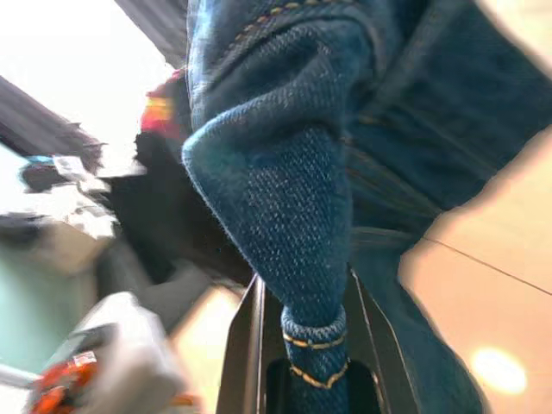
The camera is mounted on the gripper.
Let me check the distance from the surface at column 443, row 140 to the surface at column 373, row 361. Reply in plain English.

It's about 0.097 metres.

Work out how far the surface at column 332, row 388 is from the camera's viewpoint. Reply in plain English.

Estimated at 0.064 metres.

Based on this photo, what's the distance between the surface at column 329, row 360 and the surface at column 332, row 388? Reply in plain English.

It's about 0.005 metres.

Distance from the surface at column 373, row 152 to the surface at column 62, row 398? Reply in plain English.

1.228 metres or so.

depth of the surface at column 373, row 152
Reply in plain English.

0.135 metres from the camera.

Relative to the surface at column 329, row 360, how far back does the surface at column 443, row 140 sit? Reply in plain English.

Something like 0.068 metres.

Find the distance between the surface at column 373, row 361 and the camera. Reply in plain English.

Estimated at 0.066 metres.

